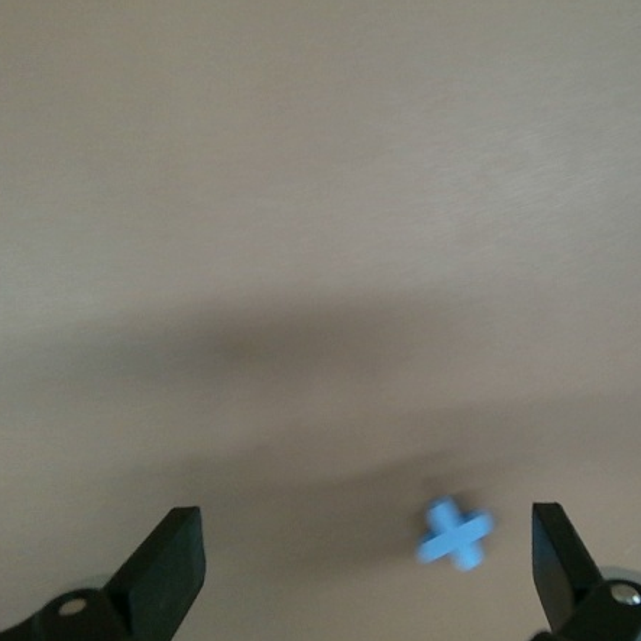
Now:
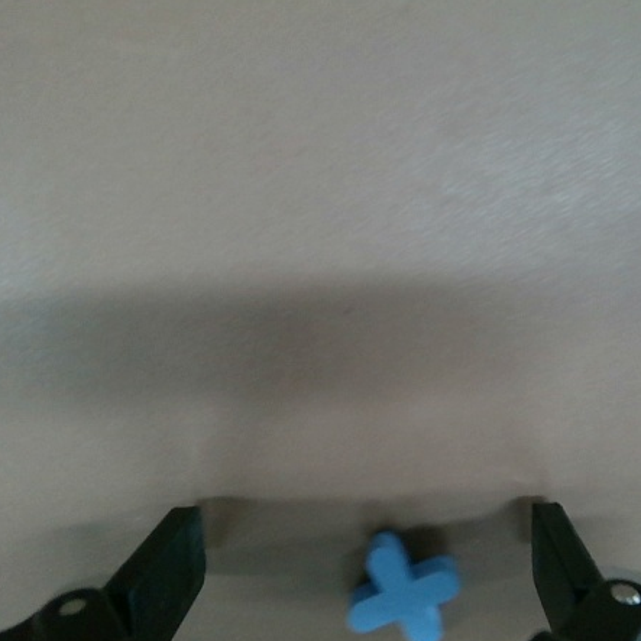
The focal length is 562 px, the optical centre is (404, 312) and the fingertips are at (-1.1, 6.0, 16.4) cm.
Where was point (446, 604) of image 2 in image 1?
[485, 537]
